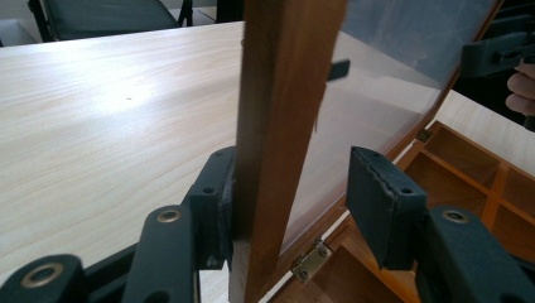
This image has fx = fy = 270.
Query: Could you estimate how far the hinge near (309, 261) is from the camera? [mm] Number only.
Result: 134
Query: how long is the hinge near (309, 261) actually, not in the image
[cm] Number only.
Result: 2.2
